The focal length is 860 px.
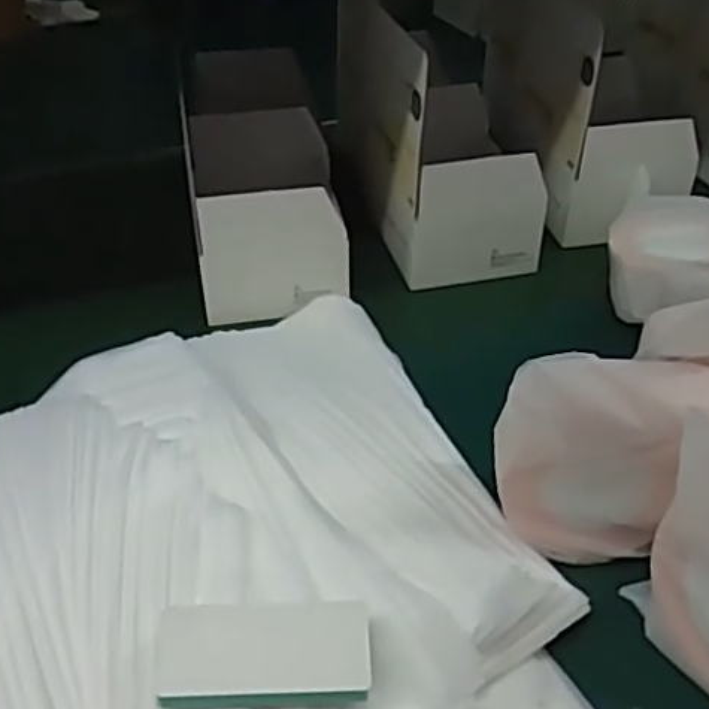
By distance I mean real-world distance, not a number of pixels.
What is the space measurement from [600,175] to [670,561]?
386 mm

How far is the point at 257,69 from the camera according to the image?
85.6cm

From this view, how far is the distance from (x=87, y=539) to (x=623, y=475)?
0.28 metres

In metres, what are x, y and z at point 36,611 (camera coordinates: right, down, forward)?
(-0.154, 0.125, 0.419)

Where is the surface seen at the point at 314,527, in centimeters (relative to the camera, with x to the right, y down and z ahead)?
(-2.1, 8.9, 44.3)

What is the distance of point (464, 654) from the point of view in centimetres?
40.5

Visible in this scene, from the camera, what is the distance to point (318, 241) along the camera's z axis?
665 millimetres

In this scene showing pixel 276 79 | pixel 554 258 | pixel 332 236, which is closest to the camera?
pixel 332 236

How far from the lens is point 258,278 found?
0.67 meters

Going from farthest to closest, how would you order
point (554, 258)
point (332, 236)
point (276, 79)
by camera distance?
1. point (276, 79)
2. point (554, 258)
3. point (332, 236)

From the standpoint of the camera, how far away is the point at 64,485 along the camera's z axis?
0.47 m

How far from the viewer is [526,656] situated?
44.6 centimetres

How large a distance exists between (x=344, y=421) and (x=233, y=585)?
6.08 inches

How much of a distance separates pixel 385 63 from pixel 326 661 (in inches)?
19.78

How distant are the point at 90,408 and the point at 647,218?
0.44 m

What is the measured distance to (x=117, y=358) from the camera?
0.55m

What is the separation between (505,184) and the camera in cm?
68.1

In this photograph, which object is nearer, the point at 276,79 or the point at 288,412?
the point at 288,412

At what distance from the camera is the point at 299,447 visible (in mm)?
500

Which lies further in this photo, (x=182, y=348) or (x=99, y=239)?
(x=99, y=239)

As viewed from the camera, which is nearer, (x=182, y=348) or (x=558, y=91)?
(x=182, y=348)

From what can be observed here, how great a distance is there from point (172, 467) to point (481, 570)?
17.1cm

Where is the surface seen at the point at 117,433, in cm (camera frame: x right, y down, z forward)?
(-13.5, 4.5, 48.8)
